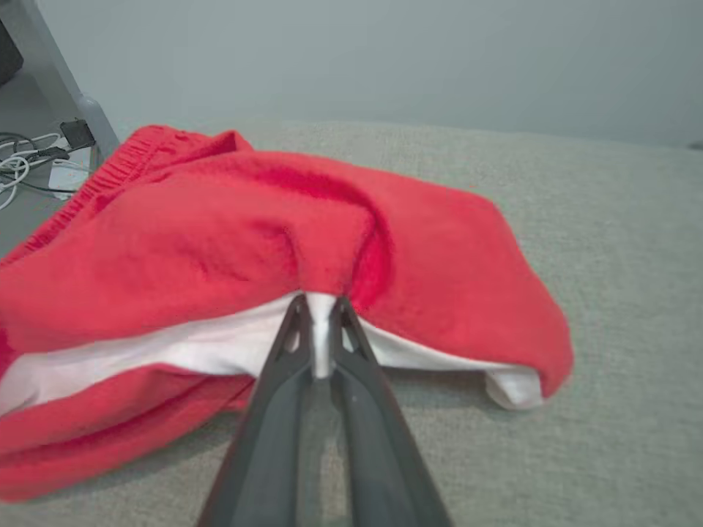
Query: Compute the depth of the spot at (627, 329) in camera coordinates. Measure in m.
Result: 0.148 meters
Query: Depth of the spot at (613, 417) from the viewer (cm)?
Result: 12.4 centimeters
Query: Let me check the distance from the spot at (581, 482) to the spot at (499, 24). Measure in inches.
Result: 19.1 inches
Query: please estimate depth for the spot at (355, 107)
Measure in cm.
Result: 52.7 centimeters
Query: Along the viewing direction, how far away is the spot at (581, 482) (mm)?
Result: 111 millimeters
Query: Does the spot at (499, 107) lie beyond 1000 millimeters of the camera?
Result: no
